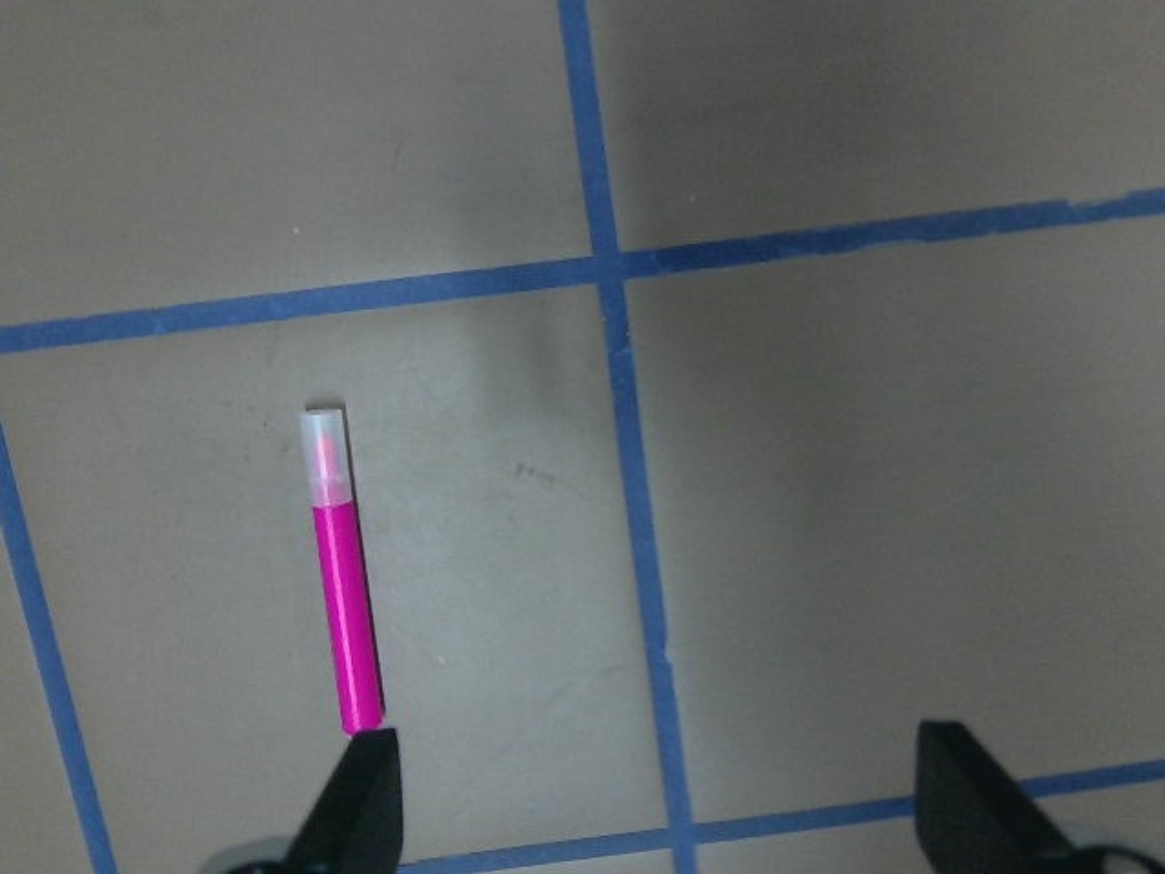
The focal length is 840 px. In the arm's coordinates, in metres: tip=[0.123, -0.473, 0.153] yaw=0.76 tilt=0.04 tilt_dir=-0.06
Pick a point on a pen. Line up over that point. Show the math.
Pen: at (321, 426)
Where the gripper would land: (608, 520)
Offset right in the image ~ -0.109 m
Offset up in the image ~ 0.040 m
Image right, in the arm's axes = (cos(yaw), sin(yaw)) = (cos(0.76), sin(0.76)) = (0.725, 0.689)
Image up, in the arm's axes = (-sin(yaw), cos(yaw)) = (-0.689, 0.725)
Move = offset right * image right + offset up * image up = -0.109 * (0.725, 0.689) + 0.040 * (-0.689, 0.725) = (-0.107, -0.046) m
New position = tip + move = (0.123, -0.473) + (-0.107, -0.046) = (0.016, -0.519) m
Distance to move = sqrt((-0.107)**2 + (-0.046)**2) = 0.116 m
Already lined up (within 0.02 m)? 0.116 >= 0.02, so no
